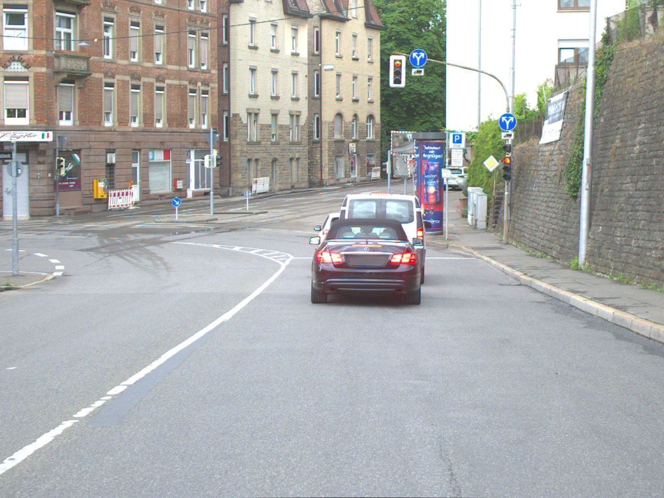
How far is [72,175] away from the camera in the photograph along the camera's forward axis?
238ft

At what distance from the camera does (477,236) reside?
179 feet

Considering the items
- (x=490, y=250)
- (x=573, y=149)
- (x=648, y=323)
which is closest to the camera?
(x=648, y=323)

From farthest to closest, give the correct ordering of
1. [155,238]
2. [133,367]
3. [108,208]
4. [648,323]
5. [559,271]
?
[108,208] → [155,238] → [559,271] → [648,323] → [133,367]

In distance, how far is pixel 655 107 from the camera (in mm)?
29307

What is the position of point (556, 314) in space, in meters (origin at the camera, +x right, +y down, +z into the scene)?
(3.51, 1.02, 22.23)

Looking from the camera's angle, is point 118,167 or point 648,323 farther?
point 118,167

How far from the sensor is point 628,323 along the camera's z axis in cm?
2000

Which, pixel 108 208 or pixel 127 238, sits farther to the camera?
pixel 108 208

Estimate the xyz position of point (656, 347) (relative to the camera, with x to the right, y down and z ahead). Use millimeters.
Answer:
(3819, 1150, 16682)

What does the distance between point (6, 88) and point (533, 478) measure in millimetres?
65040

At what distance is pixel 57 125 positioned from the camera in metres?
71.2

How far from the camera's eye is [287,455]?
8729mm

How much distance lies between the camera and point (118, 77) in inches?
3046

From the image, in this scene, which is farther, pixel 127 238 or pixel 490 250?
pixel 127 238

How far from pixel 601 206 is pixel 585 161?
138 inches

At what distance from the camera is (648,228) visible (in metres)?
27.4

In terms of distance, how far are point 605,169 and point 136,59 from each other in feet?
165

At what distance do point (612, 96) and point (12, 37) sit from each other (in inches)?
1669

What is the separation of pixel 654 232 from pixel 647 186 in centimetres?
192

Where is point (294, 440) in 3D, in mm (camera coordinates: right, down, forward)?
(-247, 1242, 9312)

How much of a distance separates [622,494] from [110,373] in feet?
21.0

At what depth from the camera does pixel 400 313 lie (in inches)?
848
